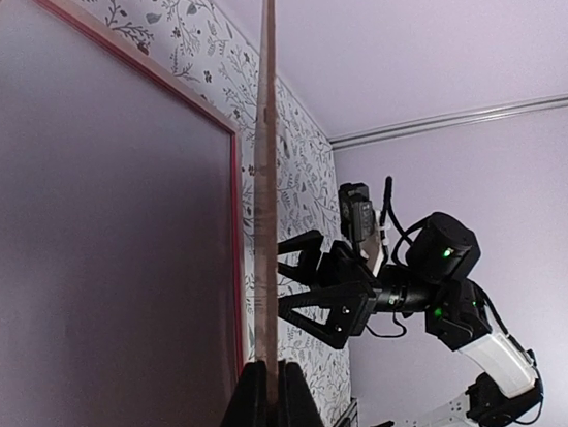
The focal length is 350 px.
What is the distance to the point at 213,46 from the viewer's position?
0.426 m

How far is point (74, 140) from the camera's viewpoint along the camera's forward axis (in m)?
0.219

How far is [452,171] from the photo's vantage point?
2.936 feet

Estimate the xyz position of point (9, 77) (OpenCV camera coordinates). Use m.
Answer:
(-0.177, -0.086, 0.167)

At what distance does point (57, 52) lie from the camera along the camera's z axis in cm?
20.0

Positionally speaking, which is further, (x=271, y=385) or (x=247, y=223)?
(x=247, y=223)

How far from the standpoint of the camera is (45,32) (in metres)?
0.188

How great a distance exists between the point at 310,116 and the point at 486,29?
0.470 metres

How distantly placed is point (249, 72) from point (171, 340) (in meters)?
0.417

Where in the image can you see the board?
[267, 161]

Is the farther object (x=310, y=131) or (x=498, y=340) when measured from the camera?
(x=310, y=131)

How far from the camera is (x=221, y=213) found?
389 mm

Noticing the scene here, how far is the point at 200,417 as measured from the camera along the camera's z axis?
0.291m

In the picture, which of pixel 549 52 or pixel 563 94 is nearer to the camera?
pixel 549 52

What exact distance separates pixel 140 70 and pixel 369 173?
0.790m

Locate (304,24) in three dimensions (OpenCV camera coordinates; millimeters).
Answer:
(37, -323, 544)

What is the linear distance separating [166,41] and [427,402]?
97.7 centimetres

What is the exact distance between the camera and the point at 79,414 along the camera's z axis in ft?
0.587
